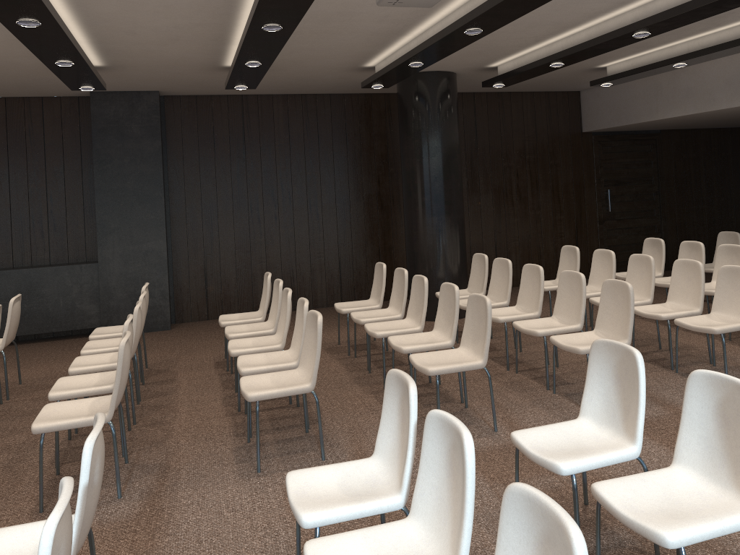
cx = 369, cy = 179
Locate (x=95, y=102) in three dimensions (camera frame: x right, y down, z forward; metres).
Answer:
(-3.52, -0.99, 8.14)

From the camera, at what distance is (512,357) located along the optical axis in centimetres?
616

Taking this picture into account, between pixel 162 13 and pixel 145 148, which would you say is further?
pixel 145 148

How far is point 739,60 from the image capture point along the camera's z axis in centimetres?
759

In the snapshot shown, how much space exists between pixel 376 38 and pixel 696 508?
4679mm

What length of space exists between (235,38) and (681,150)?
8.66 metres

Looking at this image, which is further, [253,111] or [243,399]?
[253,111]

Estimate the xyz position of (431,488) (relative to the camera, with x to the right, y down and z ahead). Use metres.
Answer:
(0.23, 1.14, 2.33)

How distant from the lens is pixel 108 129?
818 centimetres

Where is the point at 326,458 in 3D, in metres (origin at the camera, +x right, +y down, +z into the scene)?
(-0.28, 1.79, 4.07)

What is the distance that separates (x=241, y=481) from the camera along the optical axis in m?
3.81

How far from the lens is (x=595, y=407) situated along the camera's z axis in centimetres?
322

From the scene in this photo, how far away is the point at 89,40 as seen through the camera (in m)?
5.56

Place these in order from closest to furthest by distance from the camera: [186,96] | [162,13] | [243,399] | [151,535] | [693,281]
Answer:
[151,535], [162,13], [243,399], [693,281], [186,96]

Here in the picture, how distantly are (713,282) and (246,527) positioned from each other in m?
5.81

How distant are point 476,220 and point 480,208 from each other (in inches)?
8.1

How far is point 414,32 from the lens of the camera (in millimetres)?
5921

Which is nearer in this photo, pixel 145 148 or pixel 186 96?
pixel 145 148

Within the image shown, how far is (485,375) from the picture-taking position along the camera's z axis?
5635 millimetres

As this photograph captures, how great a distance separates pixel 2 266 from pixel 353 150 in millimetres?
4929

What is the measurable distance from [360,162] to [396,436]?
6.85m

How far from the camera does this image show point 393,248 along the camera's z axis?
9631mm

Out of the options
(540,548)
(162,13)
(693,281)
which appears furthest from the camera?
(693,281)
